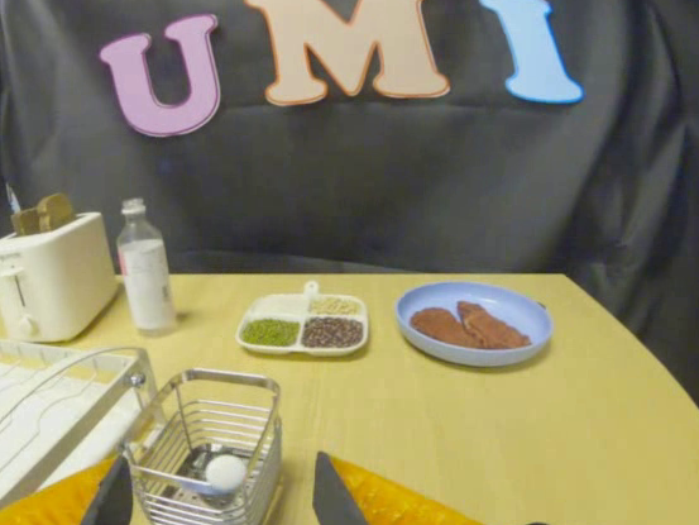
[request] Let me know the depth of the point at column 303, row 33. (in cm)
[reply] Looks like 71.0 cm.
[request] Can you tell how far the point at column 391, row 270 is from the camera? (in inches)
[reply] It's roughly 32.5 in from the lens.
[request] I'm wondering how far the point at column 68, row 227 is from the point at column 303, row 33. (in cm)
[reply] Best guess: 61.2 cm.
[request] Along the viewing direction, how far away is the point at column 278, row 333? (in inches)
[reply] 18.4 in from the camera.
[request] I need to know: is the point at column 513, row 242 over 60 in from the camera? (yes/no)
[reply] No.
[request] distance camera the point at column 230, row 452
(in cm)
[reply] 25.7 cm.
